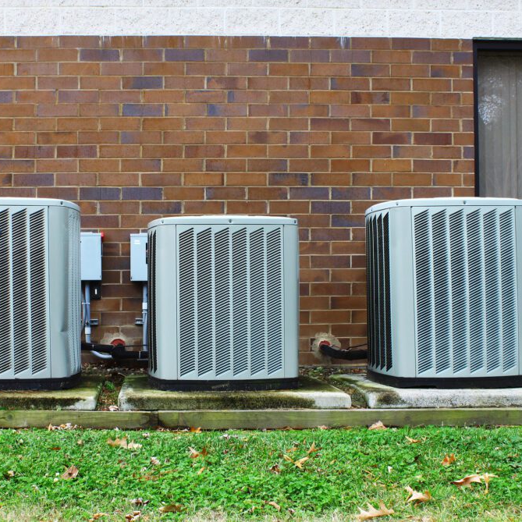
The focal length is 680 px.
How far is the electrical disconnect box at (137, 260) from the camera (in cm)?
521.1
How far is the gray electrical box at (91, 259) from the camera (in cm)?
517.2
